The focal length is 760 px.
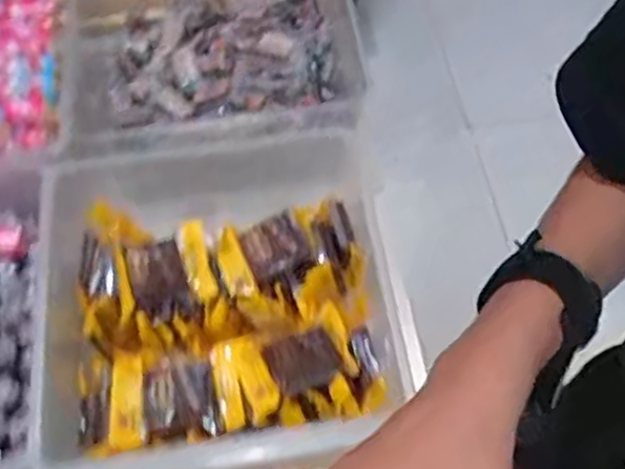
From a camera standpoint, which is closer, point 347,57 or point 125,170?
point 125,170

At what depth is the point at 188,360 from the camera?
2.181ft

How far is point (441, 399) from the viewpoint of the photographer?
334 mm

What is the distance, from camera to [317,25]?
34.59 inches

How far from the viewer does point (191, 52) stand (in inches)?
31.64

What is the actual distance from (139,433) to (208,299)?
0.14 meters

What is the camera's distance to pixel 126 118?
2.540 feet

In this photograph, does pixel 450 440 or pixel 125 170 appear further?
pixel 125 170

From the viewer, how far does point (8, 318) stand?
0.66 m

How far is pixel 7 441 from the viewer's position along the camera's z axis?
2.021ft

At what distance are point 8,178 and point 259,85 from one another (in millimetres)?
261

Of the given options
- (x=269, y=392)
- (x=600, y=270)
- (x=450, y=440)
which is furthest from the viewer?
(x=269, y=392)

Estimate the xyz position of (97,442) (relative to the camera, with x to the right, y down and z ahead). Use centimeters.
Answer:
(-17.6, 17.0, 61.9)

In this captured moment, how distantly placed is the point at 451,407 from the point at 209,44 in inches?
23.04

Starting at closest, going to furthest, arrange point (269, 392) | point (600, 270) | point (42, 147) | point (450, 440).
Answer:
point (450, 440), point (600, 270), point (269, 392), point (42, 147)

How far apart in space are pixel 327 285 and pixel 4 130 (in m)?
0.33

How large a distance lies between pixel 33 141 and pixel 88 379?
223 millimetres

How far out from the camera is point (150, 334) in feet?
2.26

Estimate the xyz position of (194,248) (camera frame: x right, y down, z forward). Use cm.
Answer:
(-11.0, 1.3, 71.5)

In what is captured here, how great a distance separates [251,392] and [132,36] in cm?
48.2

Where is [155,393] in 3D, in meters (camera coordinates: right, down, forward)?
(-0.131, 0.134, 0.636)

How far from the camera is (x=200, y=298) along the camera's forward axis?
709 mm

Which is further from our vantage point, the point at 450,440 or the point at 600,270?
the point at 600,270
